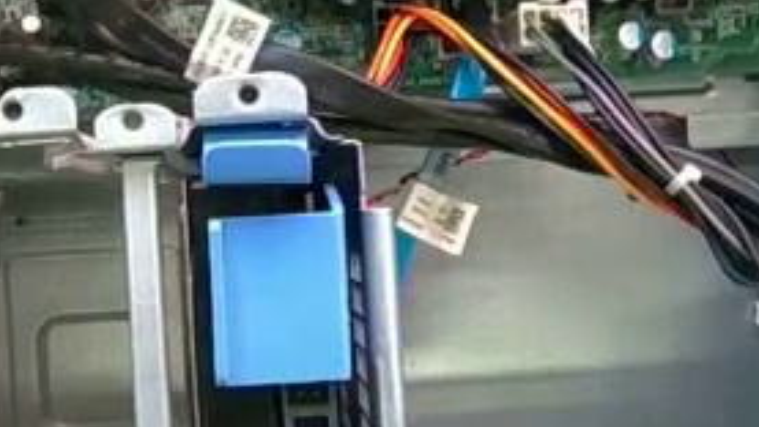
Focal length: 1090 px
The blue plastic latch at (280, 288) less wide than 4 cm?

Yes.

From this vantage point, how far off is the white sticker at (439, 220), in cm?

26.9

